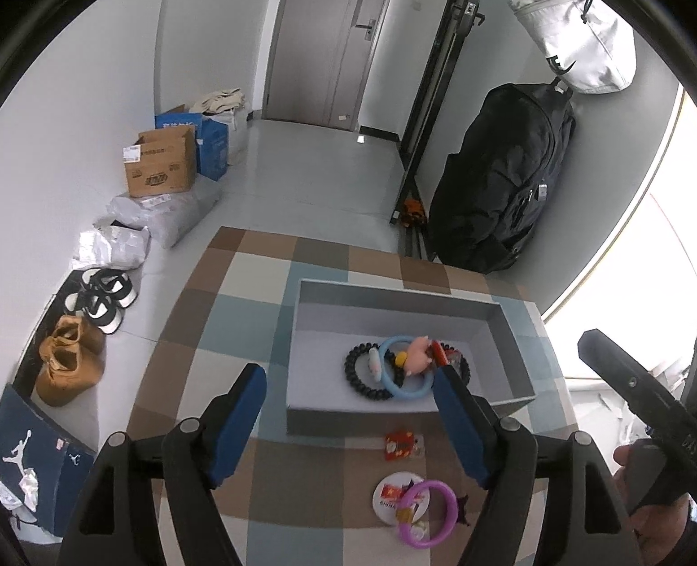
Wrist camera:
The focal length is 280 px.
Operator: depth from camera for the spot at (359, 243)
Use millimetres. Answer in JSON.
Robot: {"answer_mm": 1051}
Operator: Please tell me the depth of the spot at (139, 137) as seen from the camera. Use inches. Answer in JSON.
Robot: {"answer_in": 29.3}
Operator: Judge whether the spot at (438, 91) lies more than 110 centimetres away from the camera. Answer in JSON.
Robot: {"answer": false}
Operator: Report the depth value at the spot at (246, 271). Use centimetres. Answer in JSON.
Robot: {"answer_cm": 27.2}
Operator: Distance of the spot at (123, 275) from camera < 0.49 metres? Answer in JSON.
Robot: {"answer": false}
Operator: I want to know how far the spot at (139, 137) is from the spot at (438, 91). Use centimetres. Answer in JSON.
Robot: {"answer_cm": 112.8}
